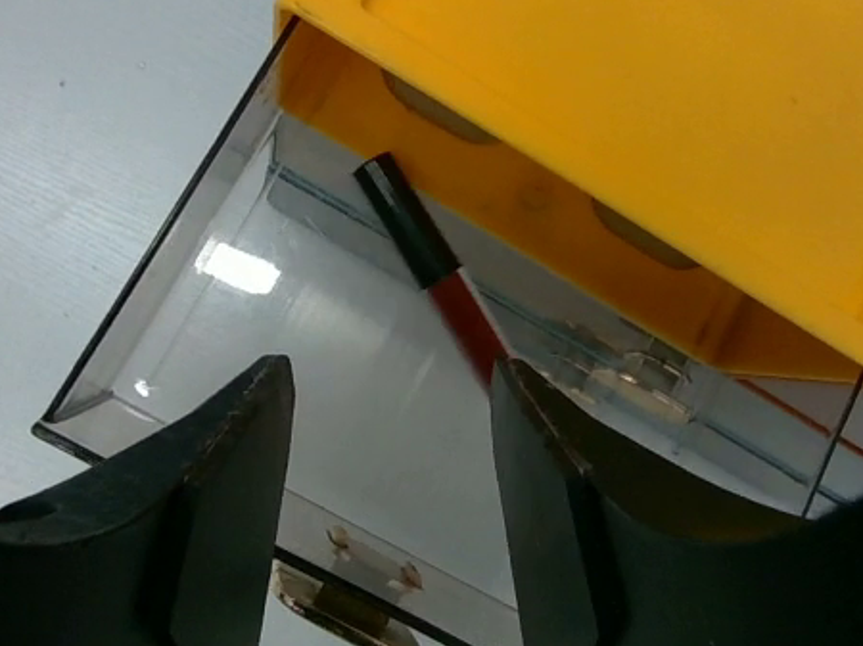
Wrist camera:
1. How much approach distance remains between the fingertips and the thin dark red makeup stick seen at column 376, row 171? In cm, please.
8.1 cm
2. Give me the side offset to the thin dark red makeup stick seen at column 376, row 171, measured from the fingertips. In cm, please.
0.4 cm left
